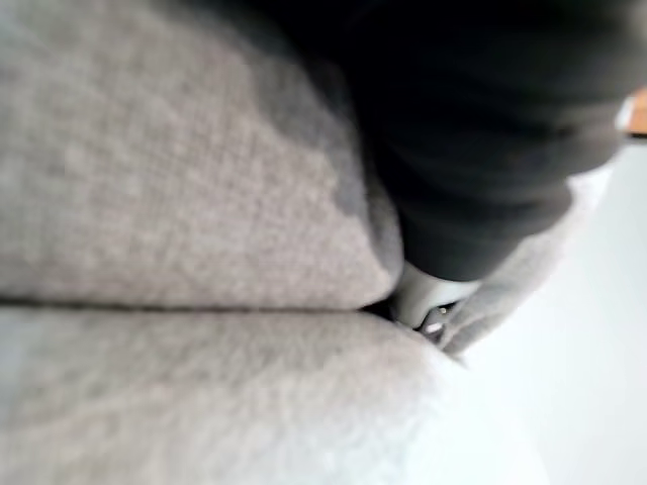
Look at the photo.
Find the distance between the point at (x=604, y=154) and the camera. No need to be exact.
Somewhere near 6 cm.
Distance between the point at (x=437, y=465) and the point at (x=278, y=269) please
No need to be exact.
Straight line: 6 cm.
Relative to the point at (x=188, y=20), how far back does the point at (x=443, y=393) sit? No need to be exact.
3 cm, approximately.
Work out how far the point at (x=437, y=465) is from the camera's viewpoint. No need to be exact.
About 7 cm.
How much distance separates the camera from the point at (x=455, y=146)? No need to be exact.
The camera is 6 cm from the point at (x=455, y=146).
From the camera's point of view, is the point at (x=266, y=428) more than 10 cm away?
nope
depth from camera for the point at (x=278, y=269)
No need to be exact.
About 8 cm from the camera.
